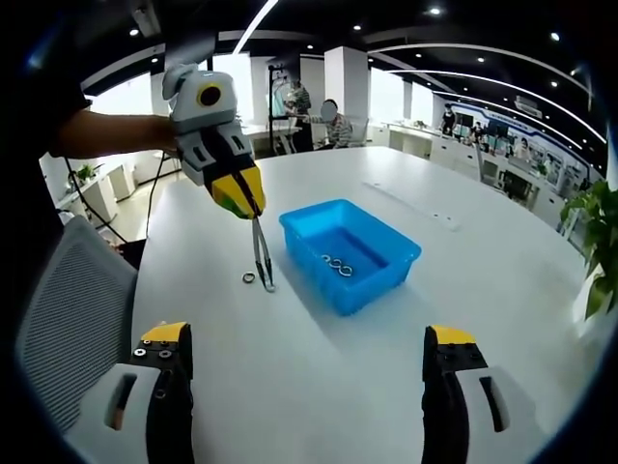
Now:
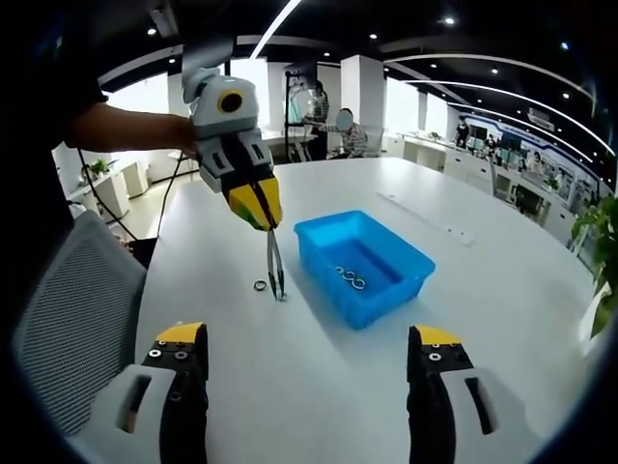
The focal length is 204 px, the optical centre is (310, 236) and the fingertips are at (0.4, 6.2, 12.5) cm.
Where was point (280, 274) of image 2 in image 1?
[267, 263]
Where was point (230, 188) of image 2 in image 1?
[212, 179]
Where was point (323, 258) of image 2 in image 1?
[308, 248]
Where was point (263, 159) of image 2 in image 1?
[243, 150]
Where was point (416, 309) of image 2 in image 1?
[404, 294]
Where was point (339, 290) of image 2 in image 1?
[326, 278]
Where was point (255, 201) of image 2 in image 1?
[238, 191]
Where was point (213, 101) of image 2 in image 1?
[192, 95]
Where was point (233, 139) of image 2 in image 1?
[212, 132]
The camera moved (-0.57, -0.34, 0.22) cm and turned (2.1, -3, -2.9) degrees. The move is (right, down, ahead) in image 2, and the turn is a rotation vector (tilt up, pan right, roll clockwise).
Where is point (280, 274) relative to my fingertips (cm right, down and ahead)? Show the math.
Match in image 1: (267, 263)
Lens distortion: small
Without the rotation = (267, 263) rotated by (-2.1, 3, 2.9) degrees = (276, 268)
Shift in y = 268 − 274 = -6 px, too small to triangulate
Depth ≈ 22.6 cm
Right of the camera = (x − centre x) × depth ÷ focal length = (280 − 310) × 22.6 ÷ 204 = -3.3 cm
Down from the camera = (y − centre y) × depth ÷ focal length = (274 − 236) × 22.6 ÷ 204 = 4.2 cm
Offset = (right, down, depth) − fingertips = (-3.3, 4.2, 22.6) − (0.4, 6.2, 12.5) = (-3.7, -2.0, 10.1) cm
If I closed now, would that point be between the fingertips? no
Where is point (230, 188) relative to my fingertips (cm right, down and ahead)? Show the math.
Match in image 1: (212, 179)
Lens distortion: too large to triangulate
Depth ≈ 17.4 cm
Right of the camera ≈ -7.3 cm
Down from the camera ≈ -4.5 cm
Offset = (right, down, depth) − fingertips = (-7.3, -4.5, 17.4) − (0.4, 6.2, 12.5) = (-7.7, -10.7, 4.9) cm
If I closed now, would that point be between the fingertips? no
